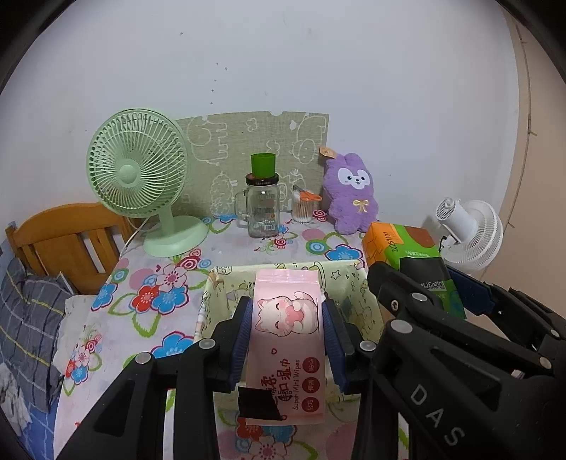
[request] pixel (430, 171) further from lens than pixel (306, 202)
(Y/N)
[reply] Y
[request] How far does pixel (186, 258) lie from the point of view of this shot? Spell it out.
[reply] four hundred forty-one millimetres
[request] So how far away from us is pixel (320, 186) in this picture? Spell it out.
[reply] six hundred fourteen millimetres
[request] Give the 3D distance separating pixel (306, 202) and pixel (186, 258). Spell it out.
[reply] three hundred eighteen millimetres
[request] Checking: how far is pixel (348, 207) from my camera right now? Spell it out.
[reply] five hundred seven millimetres
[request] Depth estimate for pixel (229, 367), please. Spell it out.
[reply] sixty-six millimetres
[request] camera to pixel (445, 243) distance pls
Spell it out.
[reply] six hundred fifteen millimetres
